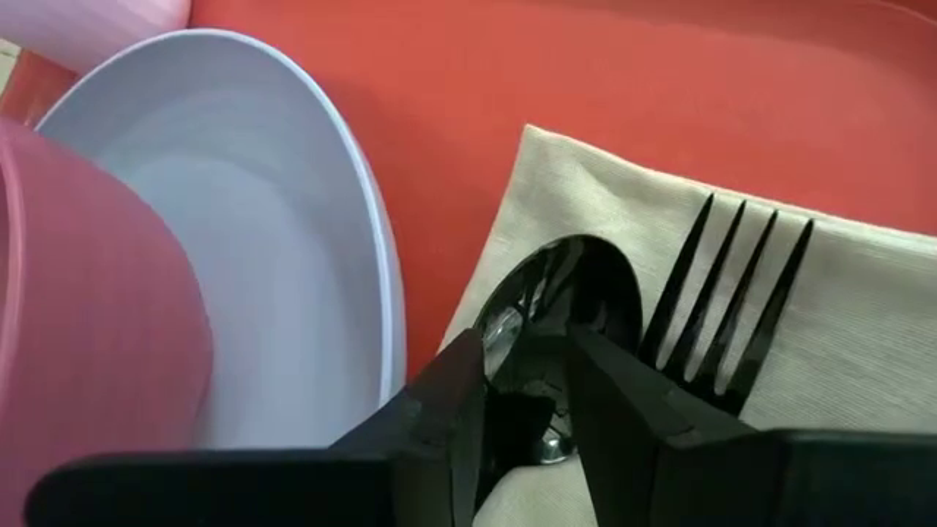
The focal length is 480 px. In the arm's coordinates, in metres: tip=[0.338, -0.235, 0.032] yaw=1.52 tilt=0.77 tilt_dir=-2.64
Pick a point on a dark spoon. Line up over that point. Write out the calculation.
Dark spoon: pixel (564, 293)
Spot straight below the gripper: (545, 352)
Error right in the picture ≈ 0.006 m
Error up in the picture ≈ 0.014 m
Picture right, in the arm's axes = (cos(yaw), sin(yaw)) = (cos(1.52), sin(1.52)) = (0.051, 0.999)
Picture up, in the arm's axes = (-sin(yaw), cos(yaw)) = (-0.999, 0.051)
Move = error right × picture right + error up × picture up = 0.006 × (0.051, 0.999) + 0.014 × (-0.999, 0.051) = (-0.014, 0.007) m
New position = tip + move = (0.338, -0.235) + (-0.014, 0.007) = (0.324, -0.228) m
Length of the move = √((-0.014)² + 0.007²) = 0.016 m
Lined up before moving (within 0.02 m)? 0.016 < 0.02, so yes
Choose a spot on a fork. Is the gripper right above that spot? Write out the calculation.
Fork: pixel (716, 360)
Spot straight below the gripper: (545, 352)
Error right in the picture ≈ 0.040 m
Error up in the picture ≈ -0.003 m
Picture right, in the arm's axes = (cos(yaw), sin(yaw)) = (cos(1.52), sin(1.52)) = (0.051, 0.999)
Picture up, in the arm's axes = (-sin(yaw), cos(yaw)) = (-0.999, 0.051)
Move = error right × picture right + error up × picture up = 0.040 × (0.051, 0.999) + (-0.003) × (-0.999, 0.051) = (0.005, 0.040) m
New position = tip + move = (0.338, -0.235) + (0.005, 0.040) = (0.343, -0.195) m
Length of the move = √(0.005² + 0.040²) = 0.040 m
Lined up (within 0.02 m)? 0.040 ≥ 0.02, so no
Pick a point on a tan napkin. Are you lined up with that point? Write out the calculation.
Tan napkin: pixel (865, 337)
Spot straight below the gripper: (545, 352)
Error right in the picture ≈ 0.068 m
Error up in the picture ≈ 0.000 m
Picture right, in the arm's axes = (cos(yaw), sin(yaw)) = (cos(1.52), sin(1.52)) = (0.051, 0.999)
Picture up, in the arm's axes = (-sin(yaw), cos(yaw)) = (-0.999, 0.051)
Move = error right × picture right + error up × picture up = 0.068 × (0.051, 0.999) + 0.000 × (-0.999, 0.051) = (0.003, 0.068) m
New position = tip + move = (0.338, -0.235) + (0.003, 0.068) = (0.341, -0.167) m
Length of the move = √(0.003² + 0.068²) = 0.068 m
Lined up (within 0.02 m)? 0.068 ≥ 0.02, so no
